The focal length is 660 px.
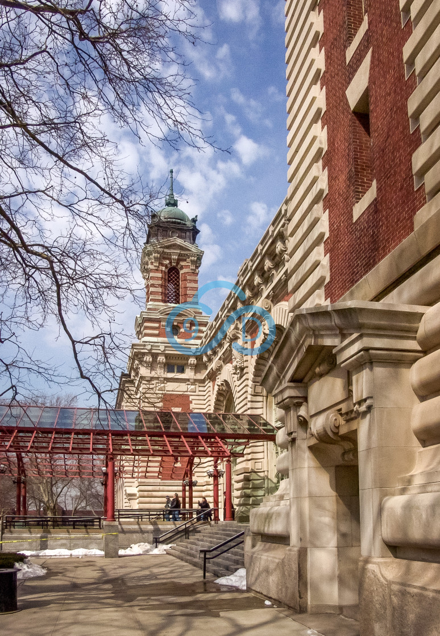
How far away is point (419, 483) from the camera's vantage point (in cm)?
691

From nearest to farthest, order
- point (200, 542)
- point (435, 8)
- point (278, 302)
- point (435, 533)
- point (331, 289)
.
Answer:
point (435, 533) < point (435, 8) < point (331, 289) < point (200, 542) < point (278, 302)

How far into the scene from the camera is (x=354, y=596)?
934 cm

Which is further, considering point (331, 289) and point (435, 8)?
point (331, 289)

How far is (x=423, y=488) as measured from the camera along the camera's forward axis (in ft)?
22.2

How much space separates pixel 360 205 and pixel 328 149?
2.53 m

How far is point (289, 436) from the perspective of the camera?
34.3ft

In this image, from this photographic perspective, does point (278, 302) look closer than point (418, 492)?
No

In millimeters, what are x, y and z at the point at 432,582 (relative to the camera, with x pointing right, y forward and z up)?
(2011, 6223, -2507)

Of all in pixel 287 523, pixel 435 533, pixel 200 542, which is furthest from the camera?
pixel 200 542

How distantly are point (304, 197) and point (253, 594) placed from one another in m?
8.00

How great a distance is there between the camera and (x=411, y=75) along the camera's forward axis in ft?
30.6

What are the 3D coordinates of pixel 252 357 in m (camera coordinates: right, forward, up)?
(1.56, 31.33, -1.88)

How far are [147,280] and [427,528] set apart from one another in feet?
162

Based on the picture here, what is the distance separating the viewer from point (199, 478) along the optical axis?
152 ft

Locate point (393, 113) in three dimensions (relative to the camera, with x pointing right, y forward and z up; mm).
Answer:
(2608, 9898, 3088)

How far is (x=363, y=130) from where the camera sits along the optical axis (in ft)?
38.7

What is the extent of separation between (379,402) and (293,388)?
278cm

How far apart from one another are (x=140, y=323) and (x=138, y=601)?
41.8m

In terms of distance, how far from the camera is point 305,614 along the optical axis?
9.24 m

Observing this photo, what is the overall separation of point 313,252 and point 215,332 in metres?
27.6

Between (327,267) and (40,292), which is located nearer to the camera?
(40,292)

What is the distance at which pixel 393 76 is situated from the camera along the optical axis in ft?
32.8
